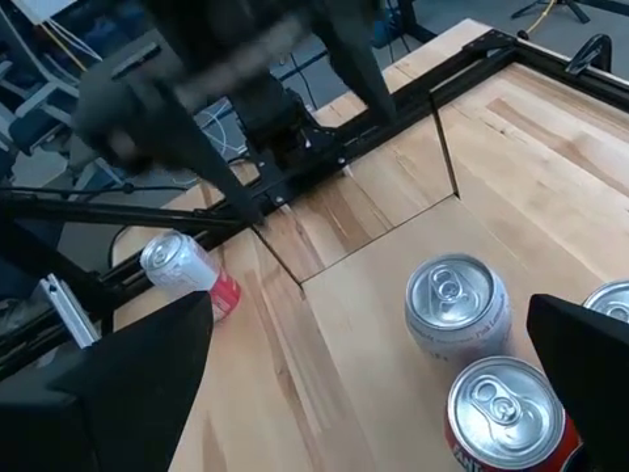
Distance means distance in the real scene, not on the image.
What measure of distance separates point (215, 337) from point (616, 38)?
2.239 m

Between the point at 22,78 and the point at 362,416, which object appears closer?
the point at 362,416

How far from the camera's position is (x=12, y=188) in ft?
1.805

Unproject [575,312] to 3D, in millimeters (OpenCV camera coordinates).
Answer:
(56, 17, 88)

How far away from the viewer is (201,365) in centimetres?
10.0

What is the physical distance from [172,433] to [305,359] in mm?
392

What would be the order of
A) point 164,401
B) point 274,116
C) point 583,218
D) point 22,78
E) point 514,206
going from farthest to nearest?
point 22,78 > point 274,116 > point 514,206 > point 583,218 > point 164,401

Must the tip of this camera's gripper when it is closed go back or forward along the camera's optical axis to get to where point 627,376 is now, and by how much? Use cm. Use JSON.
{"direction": "back", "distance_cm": 3.6}

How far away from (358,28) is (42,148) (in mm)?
3219

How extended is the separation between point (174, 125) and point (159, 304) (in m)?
0.483

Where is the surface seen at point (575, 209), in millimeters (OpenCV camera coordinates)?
(280, -29, 437)

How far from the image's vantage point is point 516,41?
0.639 m

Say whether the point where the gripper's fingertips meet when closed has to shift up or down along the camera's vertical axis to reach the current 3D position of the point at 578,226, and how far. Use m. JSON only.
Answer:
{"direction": "up", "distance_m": 0.029}

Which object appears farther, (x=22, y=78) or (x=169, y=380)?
(x=22, y=78)

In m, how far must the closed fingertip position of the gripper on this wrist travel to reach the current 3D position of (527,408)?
0.141

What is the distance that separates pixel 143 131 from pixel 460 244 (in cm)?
31.7

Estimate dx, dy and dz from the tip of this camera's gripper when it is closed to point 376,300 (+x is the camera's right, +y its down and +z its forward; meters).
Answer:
(0.045, 0.046, 0.313)

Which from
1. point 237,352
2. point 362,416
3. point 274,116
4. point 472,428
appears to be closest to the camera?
point 472,428

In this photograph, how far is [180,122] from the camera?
0.692ft

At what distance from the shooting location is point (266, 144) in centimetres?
58.3

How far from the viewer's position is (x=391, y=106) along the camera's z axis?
0.704 feet

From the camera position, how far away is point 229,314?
0.559 meters

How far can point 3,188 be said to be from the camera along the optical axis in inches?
21.25

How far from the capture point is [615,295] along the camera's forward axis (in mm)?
213

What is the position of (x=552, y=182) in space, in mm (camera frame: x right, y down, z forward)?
(274, -61, 471)

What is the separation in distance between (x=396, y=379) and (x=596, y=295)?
0.622ft

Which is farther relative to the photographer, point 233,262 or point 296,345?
point 233,262
